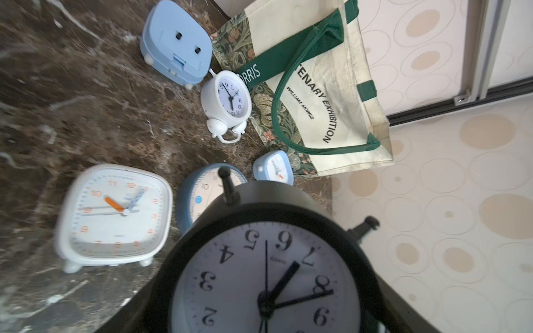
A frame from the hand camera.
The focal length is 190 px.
Is the width of the white round twin-bell alarm clock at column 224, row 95 smaller than 5 cm? Write 1 for yes and 0 for no.
Answer: 0
Getting the white round twin-bell alarm clock to the canvas bag at column 332, row 121 means moving it which way on screen, right or left?
Answer: right
